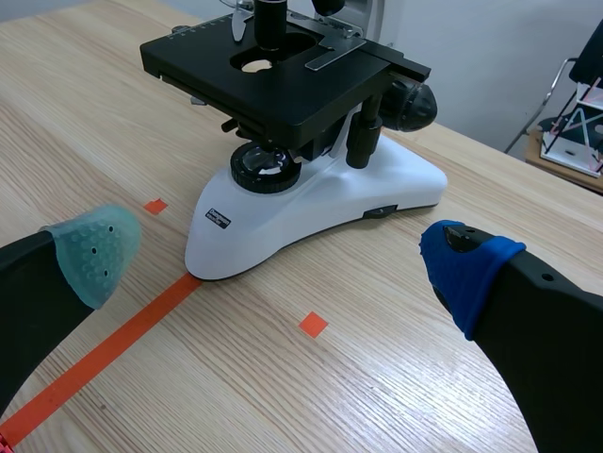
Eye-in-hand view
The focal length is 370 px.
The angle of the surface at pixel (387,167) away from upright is 74°.
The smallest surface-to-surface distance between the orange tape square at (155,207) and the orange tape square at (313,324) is 19.7 cm.
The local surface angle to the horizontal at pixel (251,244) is 76°.
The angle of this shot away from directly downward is 41°.
